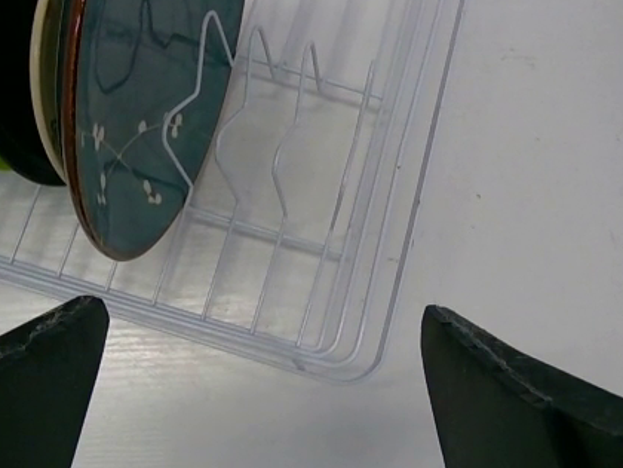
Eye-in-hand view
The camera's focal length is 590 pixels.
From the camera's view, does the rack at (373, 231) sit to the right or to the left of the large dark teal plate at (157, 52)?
right

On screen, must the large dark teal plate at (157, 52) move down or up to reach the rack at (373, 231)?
down

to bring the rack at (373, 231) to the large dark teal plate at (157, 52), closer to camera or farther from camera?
closer

